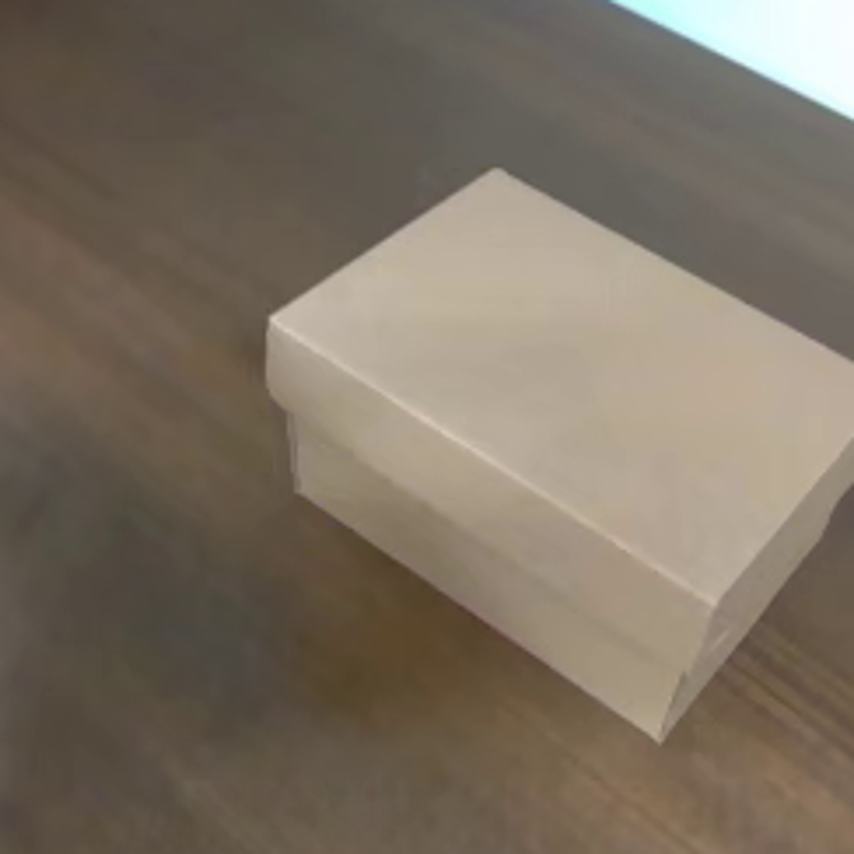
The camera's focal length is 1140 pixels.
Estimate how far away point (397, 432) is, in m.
0.412
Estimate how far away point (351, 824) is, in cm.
40.7
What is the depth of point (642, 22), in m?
0.795
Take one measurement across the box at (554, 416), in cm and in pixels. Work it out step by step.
True span ≈ 16.1 cm
Opposite edges: (438, 584), (663, 259)
Span in pixels = sqrt((663 - 438)^2 + (584 - 259)^2) = 395 px
